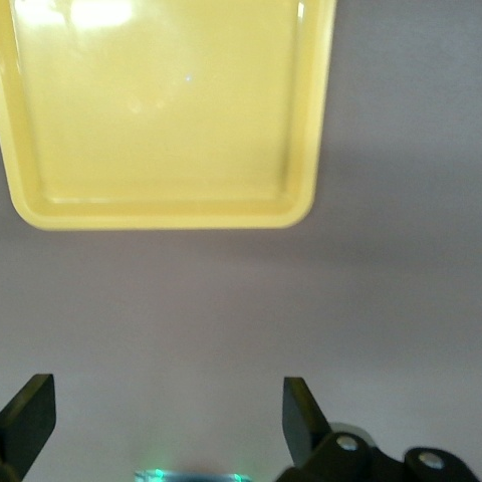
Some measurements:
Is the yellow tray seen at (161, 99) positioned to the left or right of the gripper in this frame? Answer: left
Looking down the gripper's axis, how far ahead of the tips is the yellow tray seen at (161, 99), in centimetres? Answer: around 27.2 centimetres
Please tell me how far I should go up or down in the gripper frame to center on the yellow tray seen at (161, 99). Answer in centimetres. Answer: up 18.1 centimetres
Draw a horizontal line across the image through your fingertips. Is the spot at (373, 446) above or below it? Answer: below
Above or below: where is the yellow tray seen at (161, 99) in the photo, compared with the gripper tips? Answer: above
